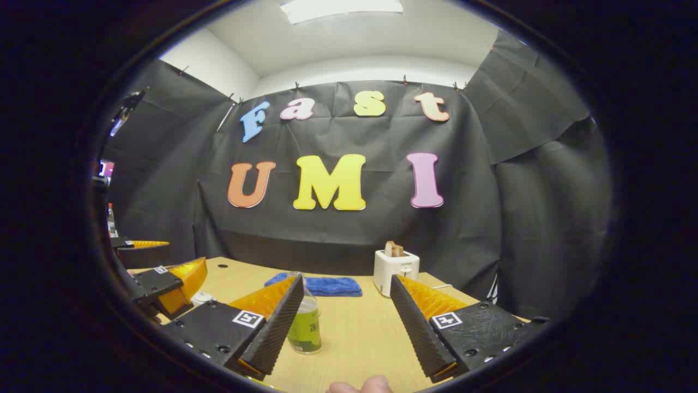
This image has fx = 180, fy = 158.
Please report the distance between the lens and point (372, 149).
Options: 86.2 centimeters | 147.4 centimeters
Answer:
86.2 centimeters
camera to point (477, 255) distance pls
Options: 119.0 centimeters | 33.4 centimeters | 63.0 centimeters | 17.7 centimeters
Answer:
63.0 centimeters
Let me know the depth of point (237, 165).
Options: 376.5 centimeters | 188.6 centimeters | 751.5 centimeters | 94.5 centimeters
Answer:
94.5 centimeters
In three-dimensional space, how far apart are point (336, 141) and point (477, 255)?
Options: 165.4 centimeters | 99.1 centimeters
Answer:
99.1 centimeters
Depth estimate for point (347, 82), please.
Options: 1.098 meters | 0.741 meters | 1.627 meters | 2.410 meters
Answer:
1.098 meters
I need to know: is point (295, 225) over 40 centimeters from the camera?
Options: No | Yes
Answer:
Yes
